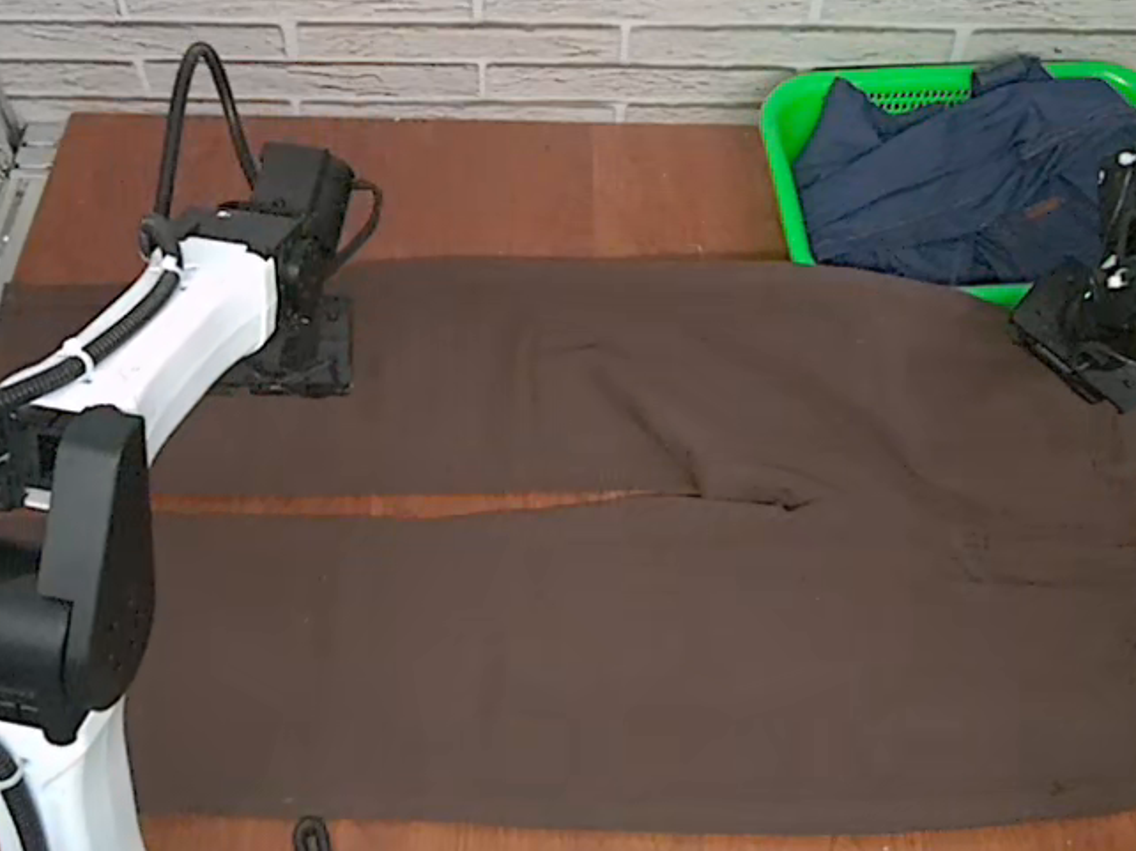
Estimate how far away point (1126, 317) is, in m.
0.751
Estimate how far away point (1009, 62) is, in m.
1.166
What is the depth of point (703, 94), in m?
1.252
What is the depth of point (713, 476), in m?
0.977
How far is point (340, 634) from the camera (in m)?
0.919
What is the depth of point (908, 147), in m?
1.159
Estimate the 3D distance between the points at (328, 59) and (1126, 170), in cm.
72.0
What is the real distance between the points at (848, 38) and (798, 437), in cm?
41.1
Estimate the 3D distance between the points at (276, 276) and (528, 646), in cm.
35.7
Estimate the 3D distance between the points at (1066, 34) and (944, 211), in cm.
21.8
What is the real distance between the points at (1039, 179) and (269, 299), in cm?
72.6
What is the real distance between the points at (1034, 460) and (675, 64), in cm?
48.9
